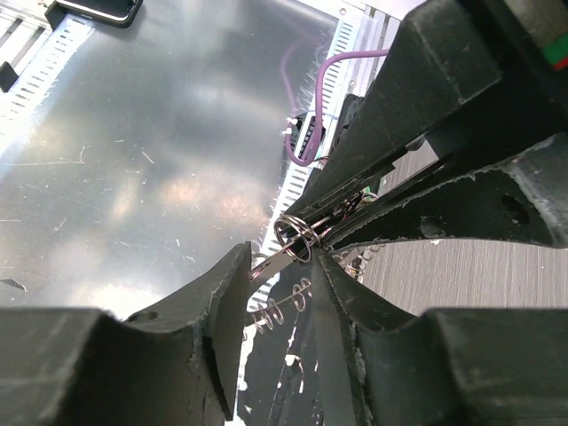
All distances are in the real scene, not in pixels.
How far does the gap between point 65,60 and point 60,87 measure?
4.3 cm

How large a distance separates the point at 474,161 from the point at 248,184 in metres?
0.40

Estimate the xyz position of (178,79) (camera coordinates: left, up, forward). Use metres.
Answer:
(0.153, 0.192, 0.498)

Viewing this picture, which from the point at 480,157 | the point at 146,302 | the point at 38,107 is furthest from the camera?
the point at 38,107

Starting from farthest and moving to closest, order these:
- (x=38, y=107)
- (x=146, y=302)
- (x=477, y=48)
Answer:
(x=38, y=107) → (x=146, y=302) → (x=477, y=48)

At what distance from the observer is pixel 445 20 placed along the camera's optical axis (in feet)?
0.22

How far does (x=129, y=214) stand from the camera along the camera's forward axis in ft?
1.39

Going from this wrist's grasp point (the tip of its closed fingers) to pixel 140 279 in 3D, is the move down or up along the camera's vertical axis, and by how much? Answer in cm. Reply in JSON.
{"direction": "down", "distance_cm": 6.0}

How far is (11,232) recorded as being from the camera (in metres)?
0.39

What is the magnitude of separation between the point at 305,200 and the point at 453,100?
80 millimetres

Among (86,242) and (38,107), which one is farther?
(38,107)

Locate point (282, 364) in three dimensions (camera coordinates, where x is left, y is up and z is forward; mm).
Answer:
(3, -179, 409)

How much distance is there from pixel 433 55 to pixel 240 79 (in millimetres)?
492

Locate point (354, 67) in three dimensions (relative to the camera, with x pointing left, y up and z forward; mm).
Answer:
(-115, 240, 575)

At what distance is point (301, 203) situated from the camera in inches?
5.81

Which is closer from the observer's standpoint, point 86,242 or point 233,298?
point 233,298

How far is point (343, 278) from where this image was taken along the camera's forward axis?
104mm

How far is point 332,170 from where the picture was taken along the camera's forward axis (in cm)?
12.7

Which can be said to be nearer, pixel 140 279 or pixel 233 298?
pixel 233 298

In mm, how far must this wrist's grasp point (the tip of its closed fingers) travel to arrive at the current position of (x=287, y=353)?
304

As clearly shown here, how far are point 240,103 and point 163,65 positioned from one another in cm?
12.4

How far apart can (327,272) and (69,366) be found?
8.5 cm

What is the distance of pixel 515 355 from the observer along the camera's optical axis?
0.03 metres

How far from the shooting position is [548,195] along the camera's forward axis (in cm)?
6.6

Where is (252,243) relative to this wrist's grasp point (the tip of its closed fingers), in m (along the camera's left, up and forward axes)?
(0.039, -0.022, 0.297)

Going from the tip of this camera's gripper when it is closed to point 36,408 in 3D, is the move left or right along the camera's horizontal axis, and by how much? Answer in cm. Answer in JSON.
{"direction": "left", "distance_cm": 1.8}

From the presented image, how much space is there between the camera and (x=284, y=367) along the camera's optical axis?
408 mm
